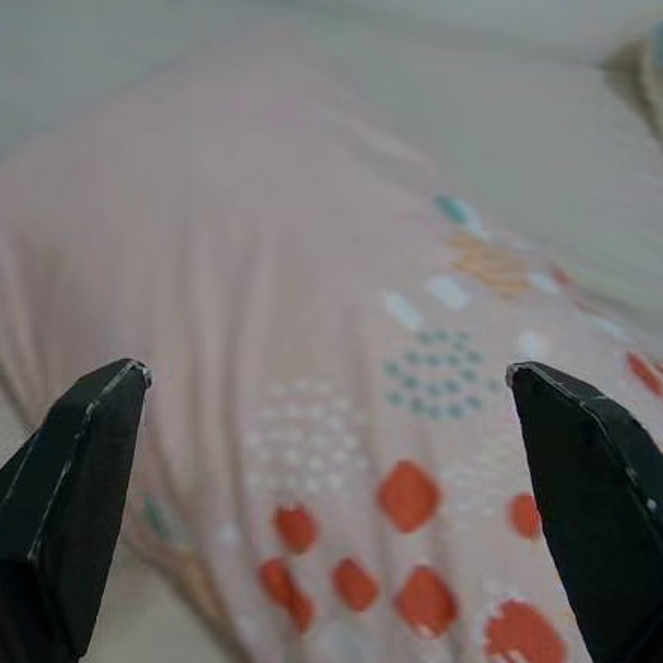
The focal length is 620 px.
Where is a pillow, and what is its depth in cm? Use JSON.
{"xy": [226, 228], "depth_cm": 33.9}
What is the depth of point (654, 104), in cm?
79.6
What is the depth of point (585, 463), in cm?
8.7
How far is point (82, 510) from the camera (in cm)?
8.0
